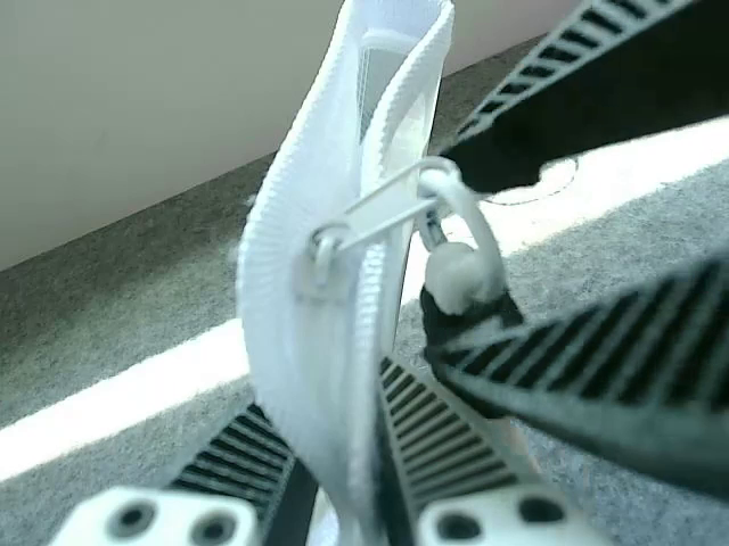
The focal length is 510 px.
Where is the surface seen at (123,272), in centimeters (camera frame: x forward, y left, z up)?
(42.4, 19.7, 0.0)

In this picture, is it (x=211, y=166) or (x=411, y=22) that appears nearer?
(x=411, y=22)

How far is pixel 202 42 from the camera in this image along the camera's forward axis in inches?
16.74

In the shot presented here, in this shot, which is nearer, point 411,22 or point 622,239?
point 411,22

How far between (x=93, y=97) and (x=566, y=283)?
38.8cm

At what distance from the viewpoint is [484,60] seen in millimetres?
527

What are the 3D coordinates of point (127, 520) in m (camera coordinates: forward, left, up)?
(0.070, 0.032, -0.034)

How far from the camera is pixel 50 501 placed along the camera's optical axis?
11.43 inches

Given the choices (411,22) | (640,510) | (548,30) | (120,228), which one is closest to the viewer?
(411,22)

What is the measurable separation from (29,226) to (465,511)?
1.654ft

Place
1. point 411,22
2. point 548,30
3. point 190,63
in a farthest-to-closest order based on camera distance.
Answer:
point 548,30 > point 190,63 > point 411,22

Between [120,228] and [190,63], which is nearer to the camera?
[190,63]

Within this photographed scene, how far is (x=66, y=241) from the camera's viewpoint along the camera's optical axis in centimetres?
48.1

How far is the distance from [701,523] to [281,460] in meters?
0.205

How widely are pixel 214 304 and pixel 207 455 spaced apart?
0.294 m

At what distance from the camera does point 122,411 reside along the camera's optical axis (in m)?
0.323

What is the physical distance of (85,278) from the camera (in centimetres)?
43.2

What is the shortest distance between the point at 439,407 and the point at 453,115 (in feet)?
1.370

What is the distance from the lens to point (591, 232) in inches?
13.10

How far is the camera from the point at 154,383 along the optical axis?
33.2 cm

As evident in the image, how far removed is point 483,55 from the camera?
20.70 inches

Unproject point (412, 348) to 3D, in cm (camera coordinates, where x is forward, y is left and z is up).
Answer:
(30.2, -2.9, -4.5)

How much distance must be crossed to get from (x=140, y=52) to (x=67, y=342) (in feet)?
0.765
